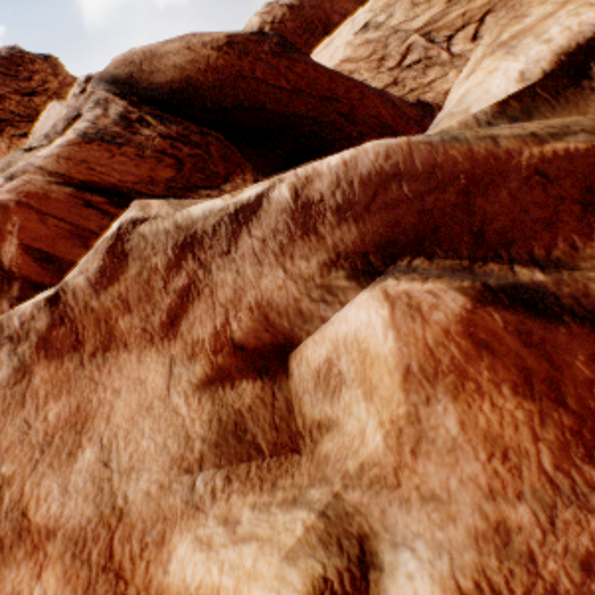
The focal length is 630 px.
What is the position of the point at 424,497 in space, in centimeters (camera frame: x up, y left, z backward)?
(-100, -64, -349)

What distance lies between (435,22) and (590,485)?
137 feet

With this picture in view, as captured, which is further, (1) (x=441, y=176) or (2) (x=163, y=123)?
(2) (x=163, y=123)

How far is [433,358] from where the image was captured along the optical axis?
3575mm

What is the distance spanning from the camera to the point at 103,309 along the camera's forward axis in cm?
546

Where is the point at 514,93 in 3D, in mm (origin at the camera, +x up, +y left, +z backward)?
(1417, -1488, -4312)

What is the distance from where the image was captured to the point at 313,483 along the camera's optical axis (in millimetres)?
4011

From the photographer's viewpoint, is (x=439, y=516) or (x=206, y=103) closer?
(x=439, y=516)

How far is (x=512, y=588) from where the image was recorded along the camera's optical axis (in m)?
3.25

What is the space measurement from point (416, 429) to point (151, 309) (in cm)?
263

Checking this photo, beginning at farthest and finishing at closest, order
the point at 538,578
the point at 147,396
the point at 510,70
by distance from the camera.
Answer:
1. the point at 147,396
2. the point at 510,70
3. the point at 538,578

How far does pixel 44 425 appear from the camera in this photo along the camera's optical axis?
517 cm

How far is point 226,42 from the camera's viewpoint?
39.9 ft

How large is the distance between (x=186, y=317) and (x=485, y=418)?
8.29 ft

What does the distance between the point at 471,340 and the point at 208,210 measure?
8.10 feet

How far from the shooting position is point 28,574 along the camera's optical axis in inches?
179

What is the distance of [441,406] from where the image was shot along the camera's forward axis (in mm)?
3525

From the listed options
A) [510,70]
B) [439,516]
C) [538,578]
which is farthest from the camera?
[510,70]

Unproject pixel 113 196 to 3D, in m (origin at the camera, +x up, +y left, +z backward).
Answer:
(1.68, 3.02, -10.03)

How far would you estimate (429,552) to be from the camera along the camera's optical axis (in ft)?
11.3

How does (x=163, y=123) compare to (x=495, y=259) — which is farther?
(x=163, y=123)

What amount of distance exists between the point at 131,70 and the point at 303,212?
30.4ft

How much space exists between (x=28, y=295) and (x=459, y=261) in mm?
6335
